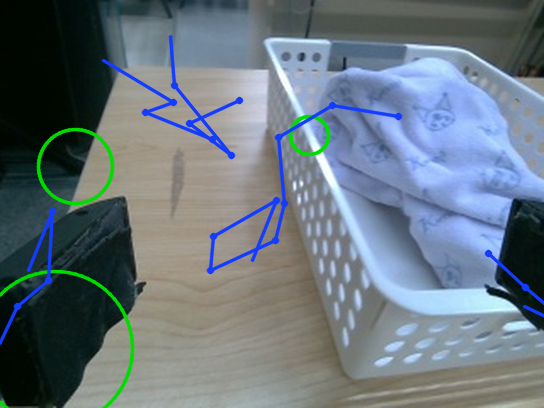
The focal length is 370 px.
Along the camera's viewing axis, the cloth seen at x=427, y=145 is 23 cm out.
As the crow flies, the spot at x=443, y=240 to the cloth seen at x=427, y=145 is 6 cm.
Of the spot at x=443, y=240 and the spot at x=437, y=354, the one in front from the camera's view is the spot at x=437, y=354.
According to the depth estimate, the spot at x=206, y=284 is 22 cm from the camera.
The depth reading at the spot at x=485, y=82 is 34 cm.
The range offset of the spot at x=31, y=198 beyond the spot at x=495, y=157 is 94 cm.
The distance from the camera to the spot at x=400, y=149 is 24 cm.
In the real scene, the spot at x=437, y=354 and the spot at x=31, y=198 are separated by 129 cm, point to point.
